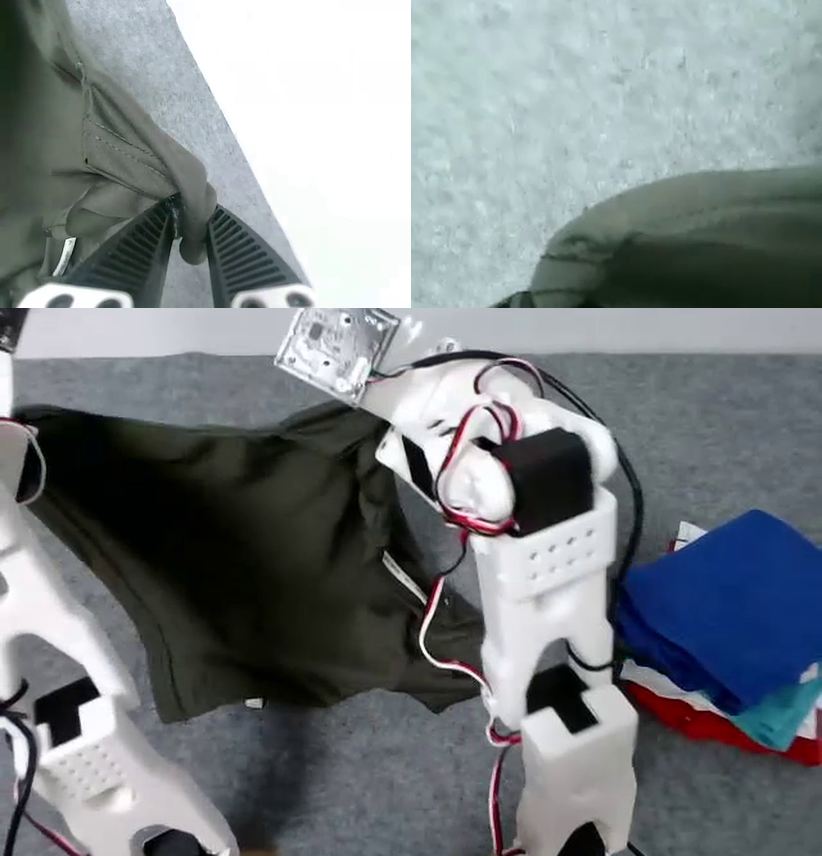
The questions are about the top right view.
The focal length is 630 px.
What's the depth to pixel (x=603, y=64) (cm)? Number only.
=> 37.3
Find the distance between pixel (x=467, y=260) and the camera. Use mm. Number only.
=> 374
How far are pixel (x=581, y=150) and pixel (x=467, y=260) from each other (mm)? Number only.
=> 97
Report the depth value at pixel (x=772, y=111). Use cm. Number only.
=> 32.4
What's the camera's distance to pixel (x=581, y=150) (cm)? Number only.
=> 36.3
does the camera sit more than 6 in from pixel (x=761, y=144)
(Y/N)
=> Y
